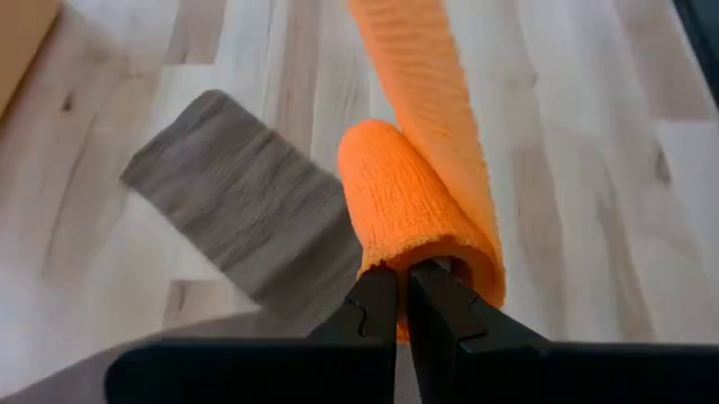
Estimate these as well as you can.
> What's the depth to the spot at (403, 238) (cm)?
9.6 cm
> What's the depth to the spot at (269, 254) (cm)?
25.2 cm
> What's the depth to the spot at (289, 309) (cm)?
23.9 cm
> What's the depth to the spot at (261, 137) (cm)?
28.4 cm
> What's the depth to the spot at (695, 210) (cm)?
26.0 cm
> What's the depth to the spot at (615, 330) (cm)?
23.3 cm
